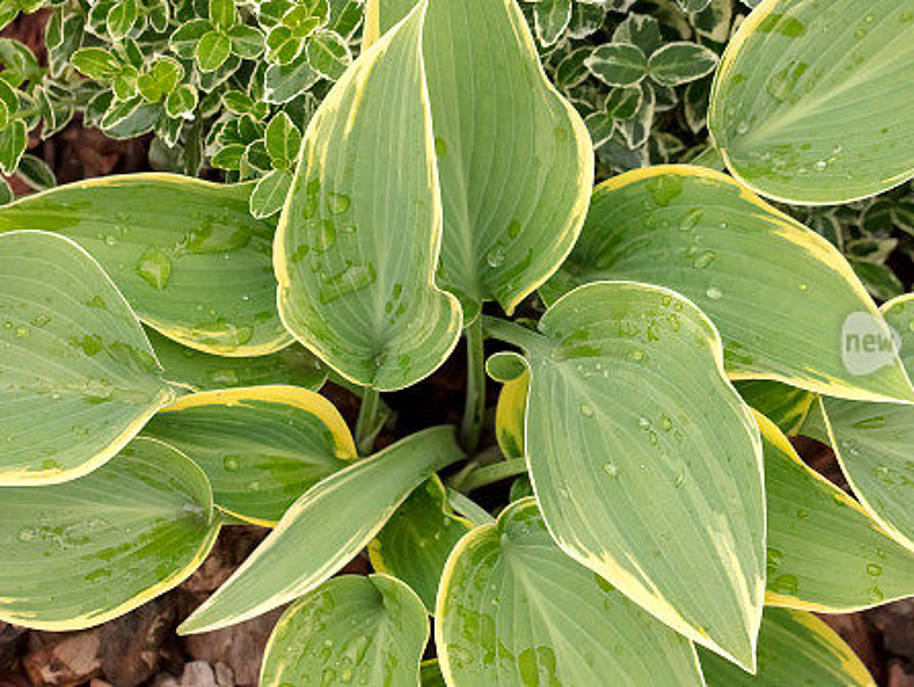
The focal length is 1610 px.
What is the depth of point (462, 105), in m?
0.518
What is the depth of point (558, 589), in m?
0.524
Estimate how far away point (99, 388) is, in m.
0.521
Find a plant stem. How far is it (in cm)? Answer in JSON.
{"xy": [474, 388], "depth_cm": 61.6}
